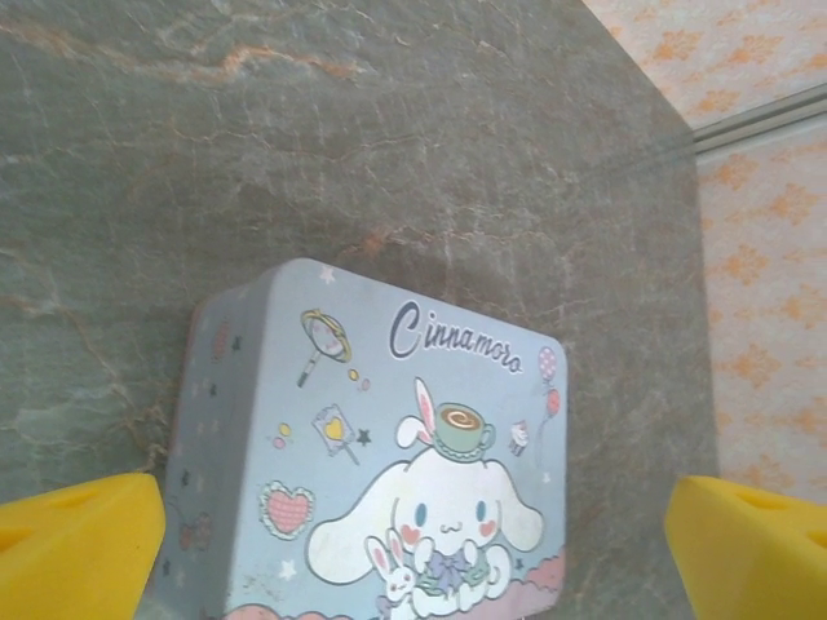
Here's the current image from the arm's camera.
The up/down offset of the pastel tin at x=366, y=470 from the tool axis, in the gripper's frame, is 0.052 m down.
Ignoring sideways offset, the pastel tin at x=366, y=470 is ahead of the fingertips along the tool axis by 0.062 m.
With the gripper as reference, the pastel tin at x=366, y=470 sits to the left.
